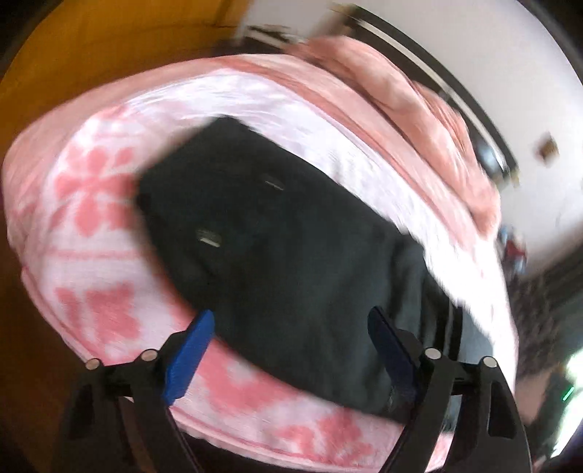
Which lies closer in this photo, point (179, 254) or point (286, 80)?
point (179, 254)

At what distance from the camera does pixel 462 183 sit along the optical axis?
2.485 ft

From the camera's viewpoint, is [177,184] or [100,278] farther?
[177,184]

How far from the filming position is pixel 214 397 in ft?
0.45

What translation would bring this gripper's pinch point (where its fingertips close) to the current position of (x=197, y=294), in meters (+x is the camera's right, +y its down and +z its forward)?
(-0.070, 0.001, 0.025)

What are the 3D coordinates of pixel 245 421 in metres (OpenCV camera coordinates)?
(-0.036, 0.138, 0.135)

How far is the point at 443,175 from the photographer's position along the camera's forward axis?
2.556ft

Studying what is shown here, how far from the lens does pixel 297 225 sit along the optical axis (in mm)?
204

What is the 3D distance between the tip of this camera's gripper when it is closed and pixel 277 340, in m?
0.05

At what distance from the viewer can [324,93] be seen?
1.885ft

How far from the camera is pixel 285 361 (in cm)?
16.2

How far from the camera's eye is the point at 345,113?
55.1 centimetres

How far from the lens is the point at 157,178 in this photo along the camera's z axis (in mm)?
173

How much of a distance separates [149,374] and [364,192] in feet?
1.26

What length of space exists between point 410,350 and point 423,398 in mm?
25

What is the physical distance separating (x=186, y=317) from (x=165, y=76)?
0.47 metres

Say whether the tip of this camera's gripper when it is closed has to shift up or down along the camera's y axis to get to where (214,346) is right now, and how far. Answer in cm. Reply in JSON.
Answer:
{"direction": "down", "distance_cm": 4.4}

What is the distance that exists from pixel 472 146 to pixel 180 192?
6.142 feet

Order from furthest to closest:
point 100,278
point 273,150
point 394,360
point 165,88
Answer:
point 165,88 → point 273,150 → point 100,278 → point 394,360

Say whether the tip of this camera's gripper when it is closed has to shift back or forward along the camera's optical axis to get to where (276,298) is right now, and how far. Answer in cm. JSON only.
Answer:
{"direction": "forward", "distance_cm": 4.2}

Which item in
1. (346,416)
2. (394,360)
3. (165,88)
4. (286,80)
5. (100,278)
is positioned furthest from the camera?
(286,80)

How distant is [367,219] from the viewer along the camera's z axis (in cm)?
25.3

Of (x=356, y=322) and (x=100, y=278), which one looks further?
(x=356, y=322)

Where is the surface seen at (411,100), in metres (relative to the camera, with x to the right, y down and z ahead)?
(0.514, -0.629, 0.704)

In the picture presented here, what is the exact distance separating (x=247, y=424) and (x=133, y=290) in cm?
14.1

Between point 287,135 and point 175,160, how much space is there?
0.21 metres

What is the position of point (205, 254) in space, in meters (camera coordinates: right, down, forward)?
(-0.066, 0.006, 0.165)
